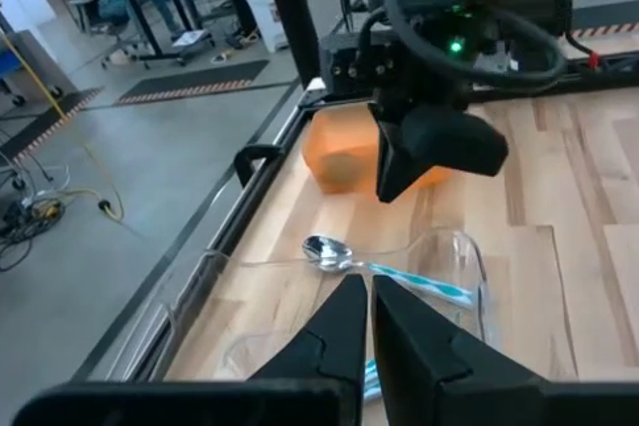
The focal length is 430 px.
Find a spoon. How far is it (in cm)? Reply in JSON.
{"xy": [327, 251], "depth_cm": 46.2}
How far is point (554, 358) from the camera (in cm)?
33.3
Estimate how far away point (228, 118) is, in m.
3.06
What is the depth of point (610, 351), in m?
0.33
